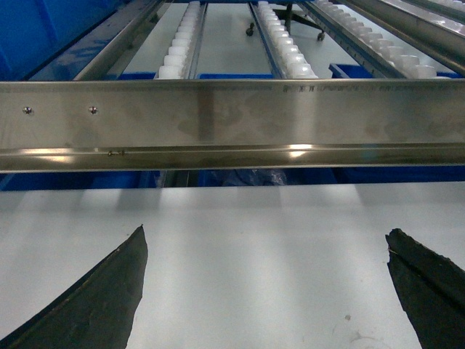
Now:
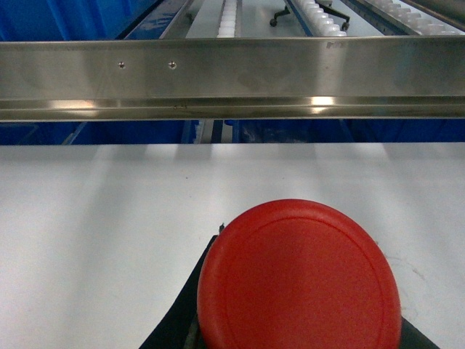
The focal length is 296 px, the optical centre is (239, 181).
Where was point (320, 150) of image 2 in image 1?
[285, 194]
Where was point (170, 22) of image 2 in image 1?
[98, 53]
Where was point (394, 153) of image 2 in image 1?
[367, 197]
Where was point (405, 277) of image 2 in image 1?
out of view
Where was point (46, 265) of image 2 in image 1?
out of view
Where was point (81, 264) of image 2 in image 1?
out of view
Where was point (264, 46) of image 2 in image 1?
[206, 90]
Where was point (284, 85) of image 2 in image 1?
[235, 133]
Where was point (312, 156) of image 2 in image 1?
[277, 203]
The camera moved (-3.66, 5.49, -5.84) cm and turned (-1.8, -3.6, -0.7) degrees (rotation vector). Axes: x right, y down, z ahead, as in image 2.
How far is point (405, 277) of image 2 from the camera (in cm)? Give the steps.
Same point in image 1: out of view, so can't triangulate
Depth: about 32.6 cm
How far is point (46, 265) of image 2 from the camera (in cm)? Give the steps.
Same point in image 1: out of view, so can't triangulate
Depth: about 33.5 cm
